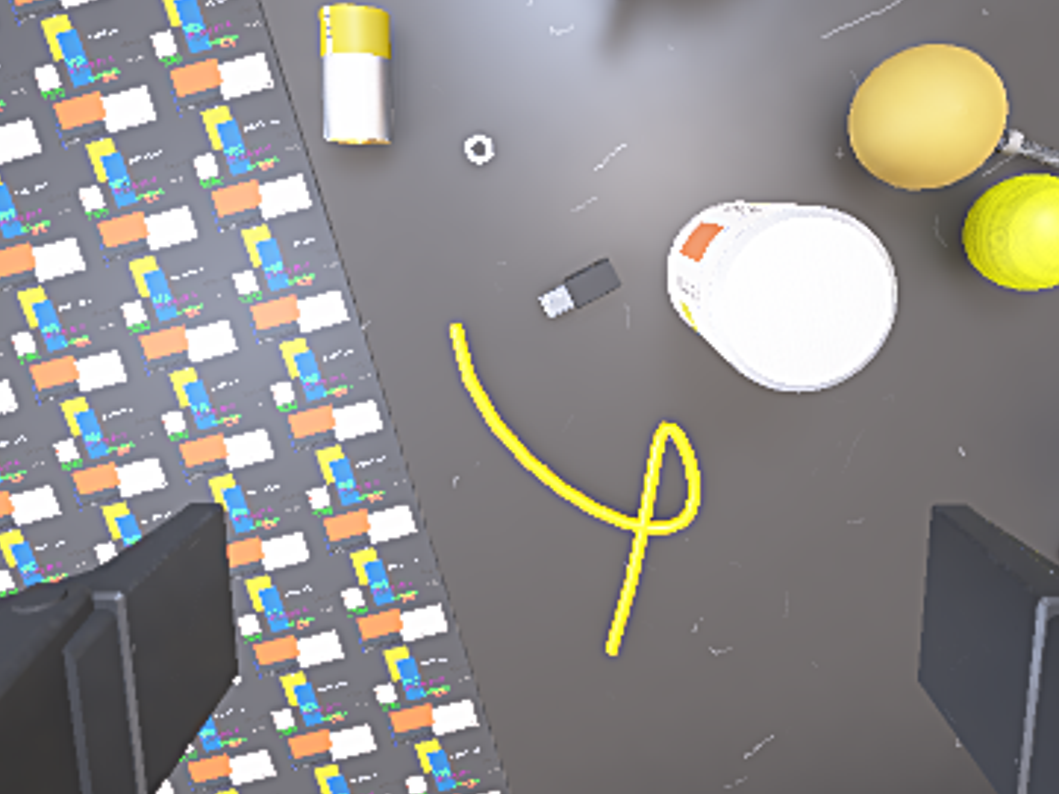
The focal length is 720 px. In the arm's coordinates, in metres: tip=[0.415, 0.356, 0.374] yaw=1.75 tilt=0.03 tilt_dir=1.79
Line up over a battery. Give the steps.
Battery: at (357, 74)
Going straight down, the gripper lands at: (555, 292)
Offset right in the image ~ -0.093 m
Offset up in the image ~ 0.108 m
Image right, in the arm's axes = (cos(yaw), sin(yaw)) = (cos(1.75), sin(1.75)) = (-0.178, 0.984)
Image up, in the arm's axes = (-sin(yaw), cos(yaw)) = (-0.984, -0.178)
Move = offset right * image right + offset up * image up = -0.093 * (-0.178, 0.984) + 0.108 * (-0.984, -0.178) = (-0.090, -0.111) m
Goal = tip + move = (0.415, 0.356) + (-0.090, -0.111) = (0.325, 0.245) m
Length of the move = sqrt((-0.090)**2 + (-0.111)**2) = 0.143 m
Lined up already (within 0.02 m)? 0.143 >= 0.02, so no
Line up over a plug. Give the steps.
Plug: at (580, 286)
Going straight down, the gripper lands at: (555, 292)
Offset right in the image ~ 0.013 m
Offset up in the image ~ 0.004 m
Image right, in the arm's axes = (cos(yaw), sin(yaw)) = (cos(1.75), sin(1.75)) = (-0.178, 0.984)
Image up, in the arm's axes = (-sin(yaw), cos(yaw)) = (-0.984, -0.178)
Move = offset right * image right + offset up * image up = 0.013 * (-0.178, 0.984) + 0.004 * (-0.984, -0.178) = (-0.006, 0.012) m
Goal = tip + move = (0.415, 0.356) + (-0.006, 0.012) = (0.409, 0.368) m
Length of the move = sqrt((-0.006)**2 + 0.012**2) = 0.013 m
Lined up already (within 0.02 m)? 0.013 < 0.02, so yes
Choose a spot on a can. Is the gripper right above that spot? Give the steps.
Can: at (783, 292)
Going straight down, the gripper lands at: (555, 292)
Offset right in the image ~ 0.088 m
Offset up in the image ~ 0.015 m
Image right, in the arm's axes = (cos(yaw), sin(yaw)) = (cos(1.75), sin(1.75)) = (-0.178, 0.984)
Image up, in the arm's axes = (-sin(yaw), cos(yaw)) = (-0.984, -0.178)
Move = offset right * image right + offset up * image up = 0.088 * (-0.178, 0.984) + 0.015 * (-0.984, -0.178) = (-0.030, 0.084) m
Goal = tip + move = (0.415, 0.356) + (-0.030, 0.084) = (0.385, 0.440) m
Length of the move = sqrt((-0.030)**2 + 0.084**2) = 0.089 m
Lined up (within 0.02 m)? 0.089 >= 0.02, so no
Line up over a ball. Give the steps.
Ball: at (928, 116)
Going straight down, the gripper lands at: (555, 292)
Offset right in the image ~ 0.163 m
Offset up in the image ~ 0.084 m
Image right, in the arm's axes = (cos(yaw), sin(yaw)) = (cos(1.75), sin(1.75)) = (-0.178, 0.984)
Image up, in the arm's axes = (-sin(yaw), cos(yaw)) = (-0.984, -0.178)
Move = offset right * image right + offset up * image up = 0.163 * (-0.178, 0.984) + 0.084 * (-0.984, -0.178) = (-0.112, 0.145) m
Goal = tip + move = (0.415, 0.356) + (-0.112, 0.145) = (0.303, 0.501) m
Length of the move = sqrt((-0.112)**2 + 0.145**2) = 0.183 m
Lined up already (within 0.02 m)? 0.183 >= 0.02, so no
